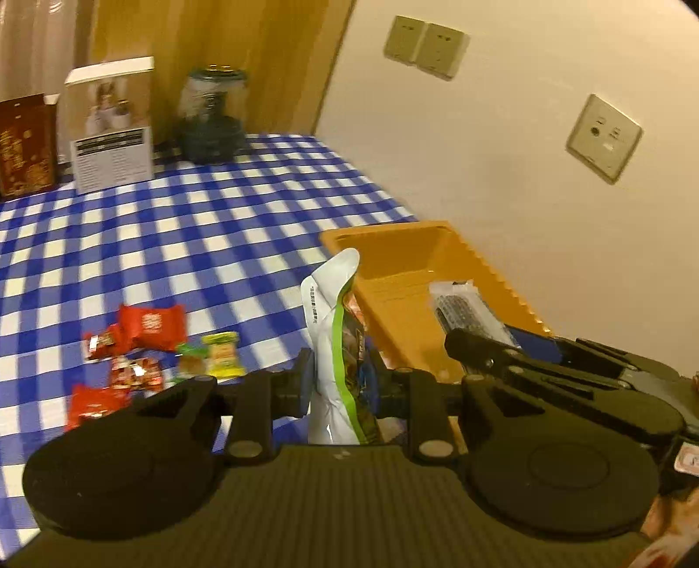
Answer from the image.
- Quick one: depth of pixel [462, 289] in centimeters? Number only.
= 21.6
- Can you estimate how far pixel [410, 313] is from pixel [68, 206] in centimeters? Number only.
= 49.6
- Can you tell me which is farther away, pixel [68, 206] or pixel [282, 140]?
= pixel [282, 140]
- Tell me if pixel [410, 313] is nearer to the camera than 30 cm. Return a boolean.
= false
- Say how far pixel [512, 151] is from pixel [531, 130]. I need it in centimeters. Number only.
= 4.4
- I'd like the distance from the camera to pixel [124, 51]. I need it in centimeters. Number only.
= 35.4
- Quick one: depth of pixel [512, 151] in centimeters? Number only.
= 39.4
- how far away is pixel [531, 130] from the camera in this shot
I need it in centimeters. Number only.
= 36.0
